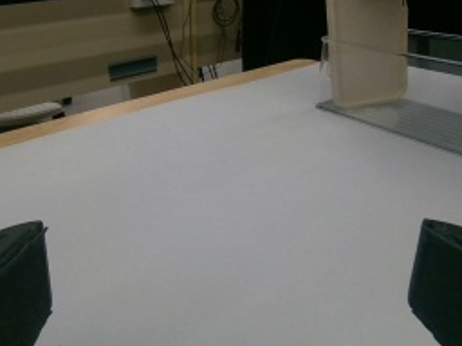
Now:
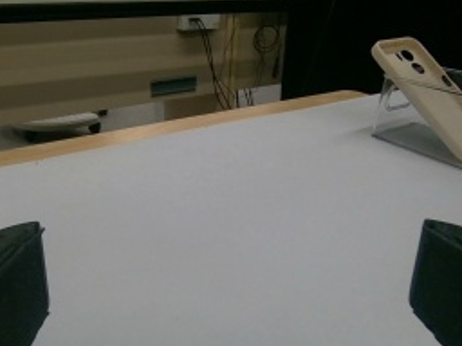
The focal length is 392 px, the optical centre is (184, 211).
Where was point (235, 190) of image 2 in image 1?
[157, 180]
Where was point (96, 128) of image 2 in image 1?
[61, 115]
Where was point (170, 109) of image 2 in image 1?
[135, 90]
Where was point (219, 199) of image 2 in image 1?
[137, 192]
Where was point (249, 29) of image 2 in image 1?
[207, 2]
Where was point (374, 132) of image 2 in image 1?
[318, 102]
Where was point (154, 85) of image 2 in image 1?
[112, 69]
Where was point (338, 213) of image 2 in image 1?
[267, 198]
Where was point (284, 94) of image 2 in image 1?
[245, 68]
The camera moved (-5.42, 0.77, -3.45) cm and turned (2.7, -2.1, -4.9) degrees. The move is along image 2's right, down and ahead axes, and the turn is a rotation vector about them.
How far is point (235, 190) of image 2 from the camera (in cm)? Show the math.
Same point in image 1: (157, 180)
Lens distortion: small
Corrected for the turn = (157, 180) rotated by (-2.7, 2.1, 4.9) degrees = (173, 197)
Parallax in x = 173 − 235 = -62 px
Pixels from centre = 173 − 184 = -11 px
Depth = (focal length × move right − pixels from centre × move ahead) ÷ parallax = (392 × (-5.42) − (-11) × (-3.45)) ÷ (-62) = (-2124.64 − 37.95) ÷ (-62) = -2162.59 ÷ (-62) = 34.9 cm
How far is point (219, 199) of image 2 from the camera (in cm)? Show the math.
Same point in image 1: (137, 192)
Lens distortion: small
Corrected for the turn = (137, 192) rotated by (-2.7, 2.1, 4.9) degrees = (153, 207)
Parallax in x = 153 − 219 = -66 px
Pixels from centre = 153 − 184 = -31 px
Depth = (focal length × move right − pixels from centre × move ahead) ÷ parallax = (392 × (-5.42) − (-31) × (-3.45)) ÷ (-66) = (-2124.64 − 106.95) ÷ (-66) = -2231.59 ÷ (-66) = 33.8 cm
